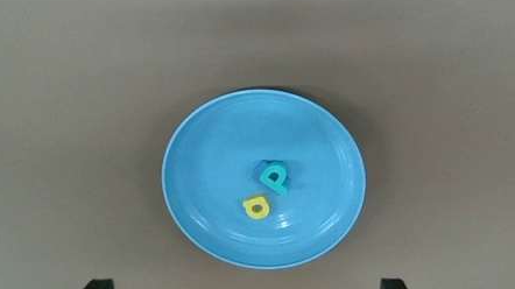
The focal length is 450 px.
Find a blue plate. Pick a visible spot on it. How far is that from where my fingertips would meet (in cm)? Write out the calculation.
Where the fingertips would meet: at (249, 288), depth ≈ 16.4 cm
Blue plate: at (244, 129), depth ≈ 43.8 cm
Ahead = object depth - fingertip depth = 43.8 - 16.4 = 27.4 cm
Right of the fingertips ≈ -2.2 cm
Down from the fingertips ≈ -5.1 cm
Total distance = √(ahead² + right² + down²) = √(27.4² + (-2.2)² + (-5.1)²) = 28.0 cm
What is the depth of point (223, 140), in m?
0.443
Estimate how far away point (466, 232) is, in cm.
47.5
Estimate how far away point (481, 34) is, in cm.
40.3
